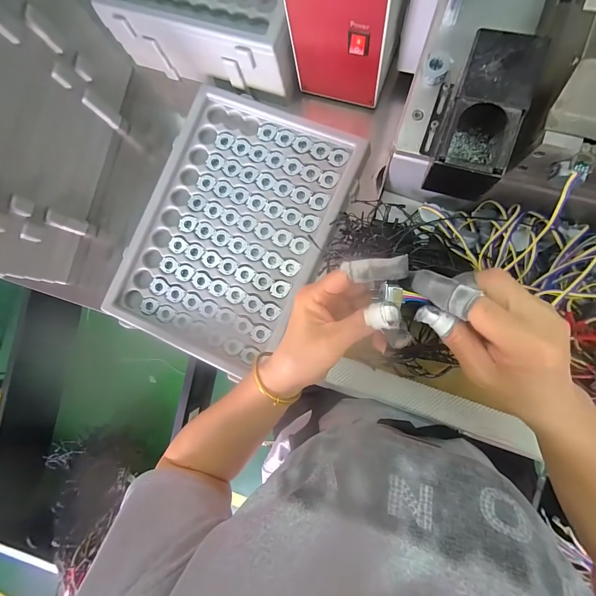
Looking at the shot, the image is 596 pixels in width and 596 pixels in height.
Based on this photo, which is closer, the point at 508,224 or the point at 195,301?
the point at 508,224

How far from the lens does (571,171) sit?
9.80 inches

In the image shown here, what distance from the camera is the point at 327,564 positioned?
0.615 ft

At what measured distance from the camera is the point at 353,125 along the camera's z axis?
0.537 meters

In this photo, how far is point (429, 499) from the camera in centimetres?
21.7

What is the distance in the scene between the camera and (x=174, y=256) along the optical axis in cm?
49.7

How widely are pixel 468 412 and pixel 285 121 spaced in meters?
0.492

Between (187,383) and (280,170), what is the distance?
0.438m

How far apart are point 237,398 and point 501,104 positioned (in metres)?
0.337

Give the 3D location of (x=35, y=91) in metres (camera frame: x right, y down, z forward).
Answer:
(-0.353, -0.278, 0.424)

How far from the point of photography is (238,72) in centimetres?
46.9

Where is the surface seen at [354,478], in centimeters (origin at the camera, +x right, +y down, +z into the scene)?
(4.0, 13.0, 22.7)

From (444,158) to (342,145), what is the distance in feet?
0.818

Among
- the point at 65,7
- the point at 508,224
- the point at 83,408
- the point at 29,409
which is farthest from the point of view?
the point at 83,408

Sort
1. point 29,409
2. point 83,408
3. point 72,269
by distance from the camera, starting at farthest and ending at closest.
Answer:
point 83,408 → point 29,409 → point 72,269

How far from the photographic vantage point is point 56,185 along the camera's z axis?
18.94 inches

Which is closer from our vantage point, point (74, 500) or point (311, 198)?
point (311, 198)

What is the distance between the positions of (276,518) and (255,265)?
33.9 centimetres

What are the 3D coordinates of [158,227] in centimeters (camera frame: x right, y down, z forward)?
(-22.4, -11.4, 50.6)

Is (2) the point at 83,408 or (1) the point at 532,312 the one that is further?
(2) the point at 83,408

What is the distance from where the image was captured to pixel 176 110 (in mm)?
654

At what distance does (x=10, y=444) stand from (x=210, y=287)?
0.666m

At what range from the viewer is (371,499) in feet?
0.708
